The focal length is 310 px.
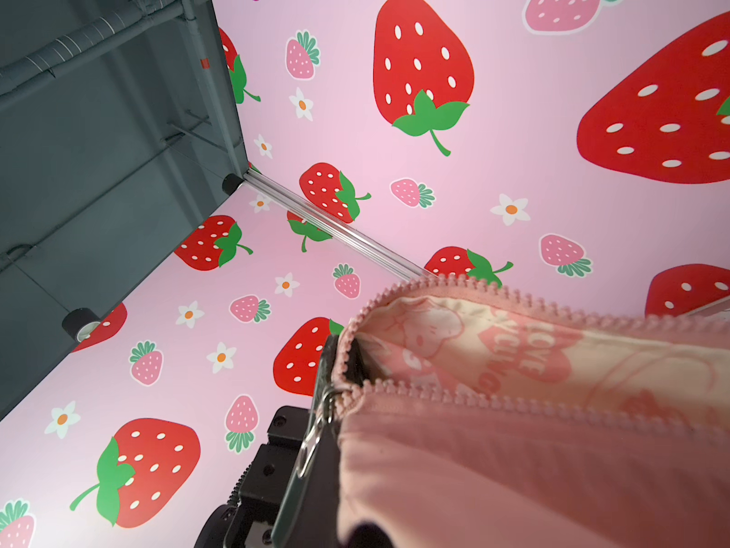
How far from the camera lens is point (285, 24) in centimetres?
52.3

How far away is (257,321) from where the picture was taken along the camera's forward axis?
0.720 m

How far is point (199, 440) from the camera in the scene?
59.7 cm

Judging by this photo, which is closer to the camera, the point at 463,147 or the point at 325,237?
the point at 463,147

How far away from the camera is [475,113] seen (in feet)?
1.538

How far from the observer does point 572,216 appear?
1.663 ft

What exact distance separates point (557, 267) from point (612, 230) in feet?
0.371

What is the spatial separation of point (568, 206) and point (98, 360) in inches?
37.48

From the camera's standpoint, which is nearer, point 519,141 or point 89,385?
point 519,141

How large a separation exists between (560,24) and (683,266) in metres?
0.362

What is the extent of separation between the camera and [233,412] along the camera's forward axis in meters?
0.626

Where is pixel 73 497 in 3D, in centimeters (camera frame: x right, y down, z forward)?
(-53.4, 38.3, 52.9)

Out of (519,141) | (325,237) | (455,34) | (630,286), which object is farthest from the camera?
(325,237)

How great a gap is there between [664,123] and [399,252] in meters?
0.514

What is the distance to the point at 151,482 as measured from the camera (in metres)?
0.555

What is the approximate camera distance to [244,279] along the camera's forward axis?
76.6 cm

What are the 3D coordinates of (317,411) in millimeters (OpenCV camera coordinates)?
(-17, 44, 105)
